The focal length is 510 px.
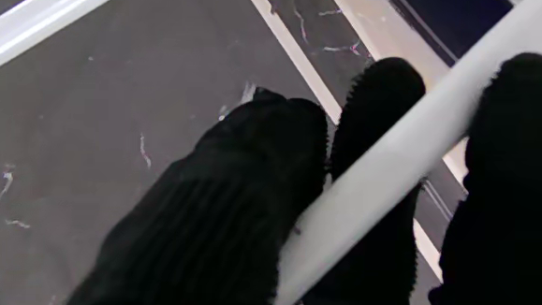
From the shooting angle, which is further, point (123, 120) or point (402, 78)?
point (123, 120)

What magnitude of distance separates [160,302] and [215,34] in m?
0.42

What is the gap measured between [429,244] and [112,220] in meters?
0.28

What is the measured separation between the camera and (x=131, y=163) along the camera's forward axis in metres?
0.47

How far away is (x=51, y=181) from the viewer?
18.72 inches

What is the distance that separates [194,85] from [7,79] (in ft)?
0.57

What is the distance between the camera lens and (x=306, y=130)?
0.310 feet

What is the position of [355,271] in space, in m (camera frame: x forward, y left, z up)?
(0.106, -0.018, -0.025)

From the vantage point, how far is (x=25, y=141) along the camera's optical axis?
0.48 metres

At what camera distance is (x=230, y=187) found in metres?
0.07

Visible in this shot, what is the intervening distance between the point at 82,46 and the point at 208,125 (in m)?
0.14

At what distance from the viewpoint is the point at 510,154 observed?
89mm

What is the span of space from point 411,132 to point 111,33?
42.6 cm

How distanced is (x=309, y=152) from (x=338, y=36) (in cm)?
38.0

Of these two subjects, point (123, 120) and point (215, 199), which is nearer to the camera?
point (215, 199)

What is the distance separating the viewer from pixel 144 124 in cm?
46.9

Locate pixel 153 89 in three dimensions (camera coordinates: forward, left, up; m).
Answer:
(0.469, 0.106, 0.058)

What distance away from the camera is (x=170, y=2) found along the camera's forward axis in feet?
1.54

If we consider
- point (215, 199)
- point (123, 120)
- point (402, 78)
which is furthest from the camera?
point (123, 120)

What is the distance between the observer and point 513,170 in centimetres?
9.0

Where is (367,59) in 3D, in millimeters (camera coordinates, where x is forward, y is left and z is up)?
(456, -88, 85)

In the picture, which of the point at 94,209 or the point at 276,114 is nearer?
the point at 276,114

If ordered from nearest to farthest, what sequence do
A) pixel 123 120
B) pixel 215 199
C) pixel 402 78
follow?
1. pixel 215 199
2. pixel 402 78
3. pixel 123 120
